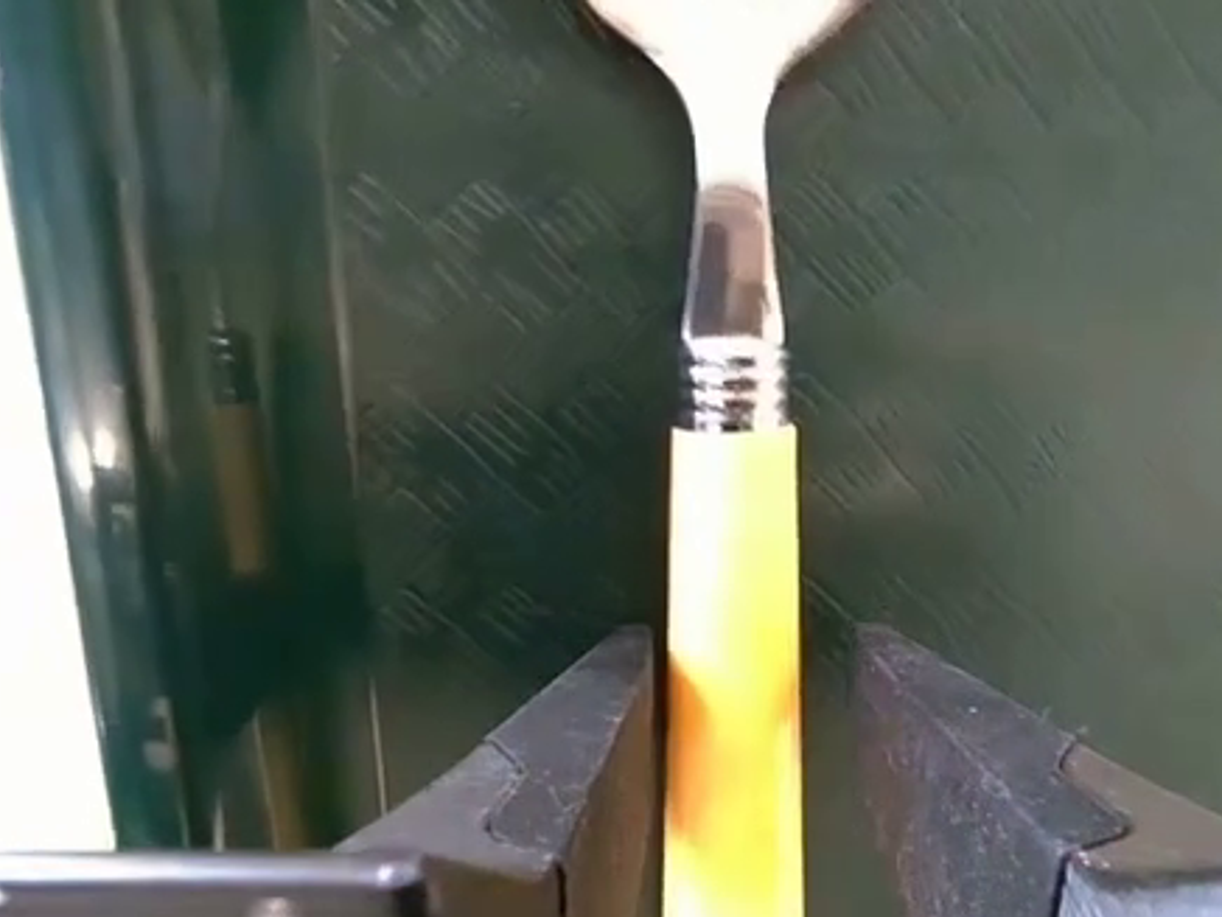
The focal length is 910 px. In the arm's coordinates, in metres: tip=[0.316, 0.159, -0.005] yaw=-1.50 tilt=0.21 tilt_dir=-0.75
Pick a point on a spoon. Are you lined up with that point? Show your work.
Spoon: pixel (730, 562)
Where the gripper would land: (763, 671)
Gap right in the image ≈ -0.006 m
Gap up in the image ≈ 0.015 m
Image right, in the arm's axes = (cos(yaw), sin(yaw)) = (cos(-1.50), sin(-1.50)) = (0.071, -0.997)
Image up, in the arm's axes = (-sin(yaw), cos(yaw)) = (0.997, 0.071)
Move = gap right × image right + gap up × image up = -0.006 × (0.071, -0.997) + 0.015 × (0.997, 0.071) = (0.015, 0.007) m
New position = tip + move = (0.316, 0.159) + (0.015, 0.007) = (0.331, 0.166) m
Length of the move = √(0.015² + 0.007²) = 0.017 m
Lined up (within 0.02 m)? 0.017 < 0.02, so yes
